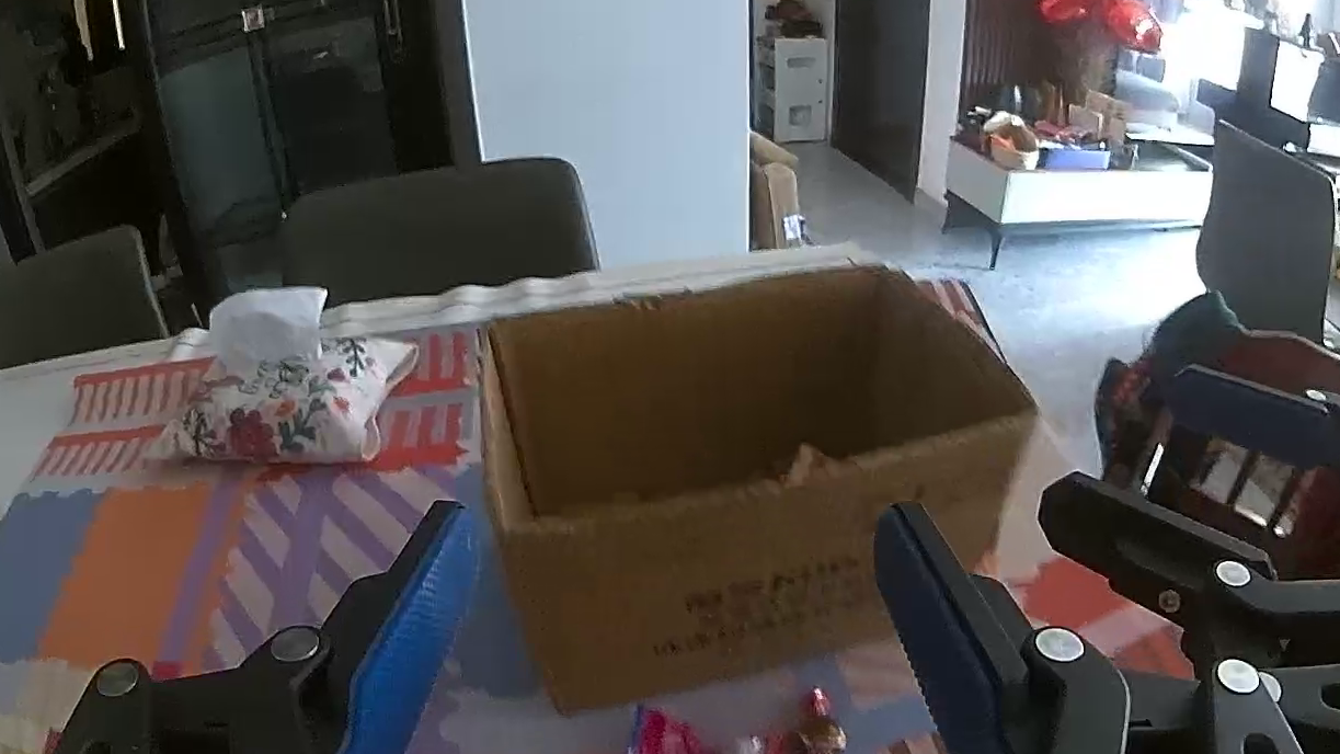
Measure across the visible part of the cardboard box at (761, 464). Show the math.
Physical size ≈ 19.7 cm
Edges: (732, 287), (794, 659)
Size in the image = √((794 − 732)² + (659 − 287)²) = 377 px
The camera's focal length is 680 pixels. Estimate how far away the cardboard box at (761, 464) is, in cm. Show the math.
Distance from the camera = focal length × physical size / size in the image = 680 × 19.7 / 377 = 35.5 cm
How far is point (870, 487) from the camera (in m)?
0.25
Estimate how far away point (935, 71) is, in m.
2.44
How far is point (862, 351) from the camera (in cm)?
39.9
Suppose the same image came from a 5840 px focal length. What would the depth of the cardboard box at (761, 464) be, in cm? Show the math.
Distance from the camera = focal length × physical size / size in the image = 5840 × 19.7 / 377 = 305.2 cm
